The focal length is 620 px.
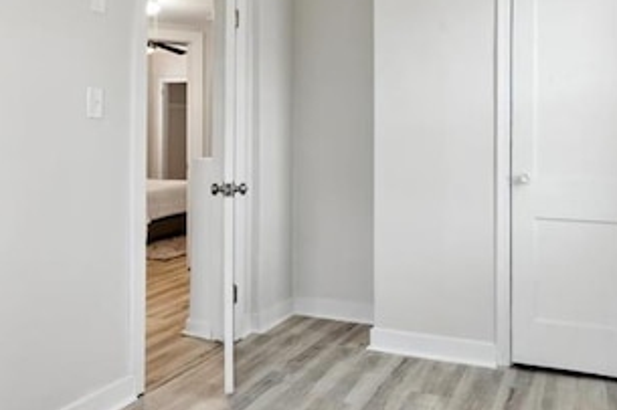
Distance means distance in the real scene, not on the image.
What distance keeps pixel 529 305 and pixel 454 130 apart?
948 millimetres

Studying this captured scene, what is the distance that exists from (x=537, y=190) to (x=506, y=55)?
0.68 meters

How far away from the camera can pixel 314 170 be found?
4098mm

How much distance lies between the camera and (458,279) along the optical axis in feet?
10.8

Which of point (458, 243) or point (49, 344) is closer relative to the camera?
point (49, 344)

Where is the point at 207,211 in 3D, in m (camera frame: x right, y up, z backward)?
(-0.60, -0.02, -3.69)

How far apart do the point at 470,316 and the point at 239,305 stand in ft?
4.24

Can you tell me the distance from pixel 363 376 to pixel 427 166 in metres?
1.11

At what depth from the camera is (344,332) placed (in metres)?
3.84

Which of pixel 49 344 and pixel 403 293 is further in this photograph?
pixel 403 293

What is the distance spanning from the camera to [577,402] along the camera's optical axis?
2810 millimetres

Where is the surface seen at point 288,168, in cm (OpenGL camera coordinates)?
(-13, 25, -412)

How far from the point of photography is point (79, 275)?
2538 mm

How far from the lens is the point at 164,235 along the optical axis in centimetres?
690

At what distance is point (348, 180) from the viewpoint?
3999 mm

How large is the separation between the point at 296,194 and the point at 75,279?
1.89m

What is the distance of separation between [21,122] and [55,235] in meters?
0.46

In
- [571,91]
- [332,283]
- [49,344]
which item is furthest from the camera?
[332,283]

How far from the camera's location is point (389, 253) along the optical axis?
345 cm

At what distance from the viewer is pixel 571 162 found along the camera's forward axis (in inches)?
118

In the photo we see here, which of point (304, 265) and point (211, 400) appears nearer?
point (211, 400)

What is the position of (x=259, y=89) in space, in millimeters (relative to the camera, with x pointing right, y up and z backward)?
(-295, 709, -3735)

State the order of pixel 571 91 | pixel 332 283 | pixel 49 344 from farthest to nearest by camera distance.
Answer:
pixel 332 283
pixel 571 91
pixel 49 344
